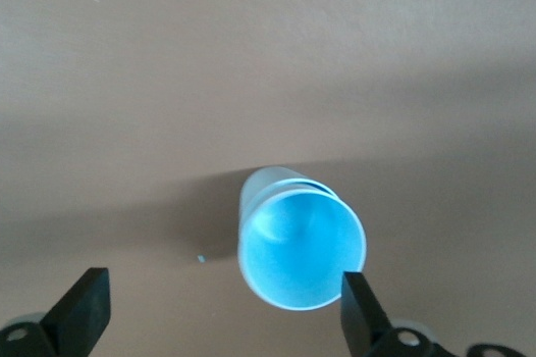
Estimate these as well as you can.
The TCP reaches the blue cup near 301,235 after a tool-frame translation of 51 mm to the right, 27 mm down and 158 mm forward.
